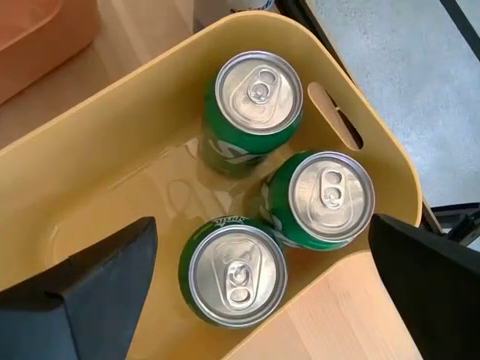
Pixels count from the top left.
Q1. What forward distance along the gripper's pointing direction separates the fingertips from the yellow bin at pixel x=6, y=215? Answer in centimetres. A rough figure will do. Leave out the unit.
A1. 10

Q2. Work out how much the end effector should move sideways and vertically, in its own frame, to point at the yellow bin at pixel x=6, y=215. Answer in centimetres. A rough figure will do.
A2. left: 17 and down: 4

